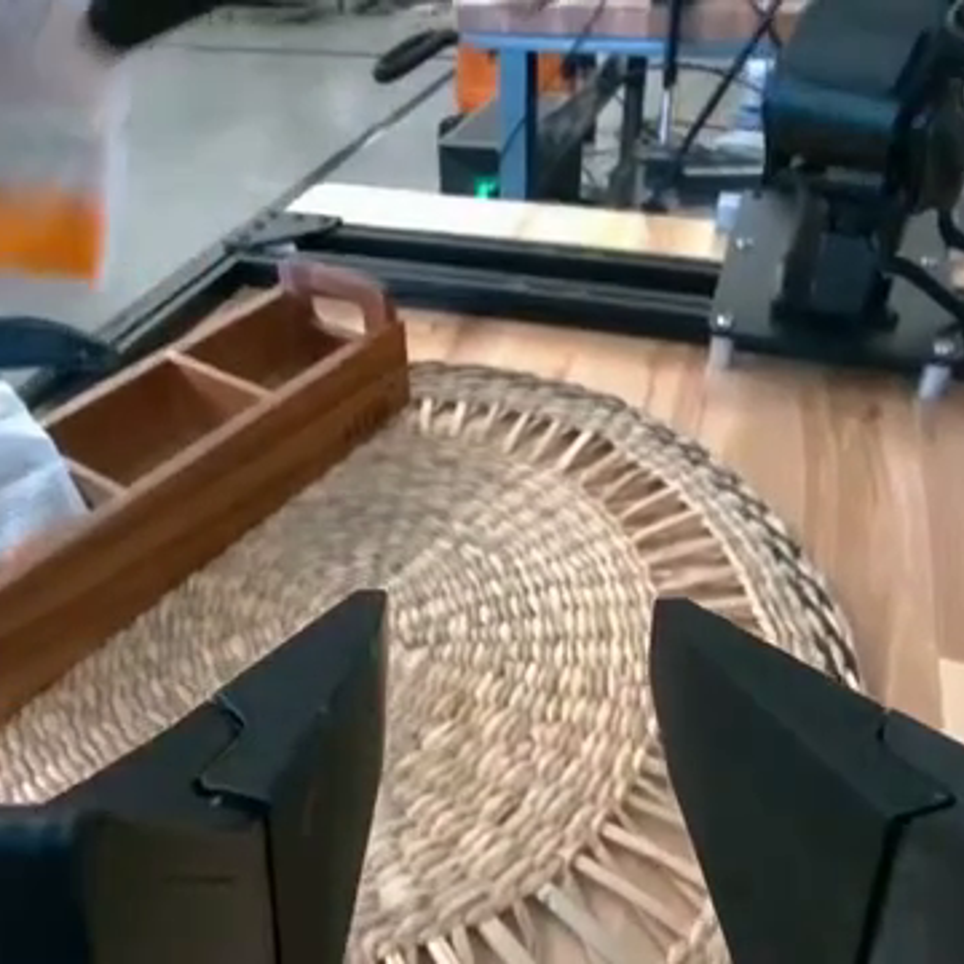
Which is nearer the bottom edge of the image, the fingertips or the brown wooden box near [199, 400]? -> the fingertips
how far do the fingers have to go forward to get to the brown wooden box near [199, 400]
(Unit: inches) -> 11.2 inches
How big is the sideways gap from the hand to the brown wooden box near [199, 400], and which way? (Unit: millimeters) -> left 128 millimeters
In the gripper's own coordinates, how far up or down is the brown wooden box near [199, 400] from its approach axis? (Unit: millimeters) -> down 40 millimeters
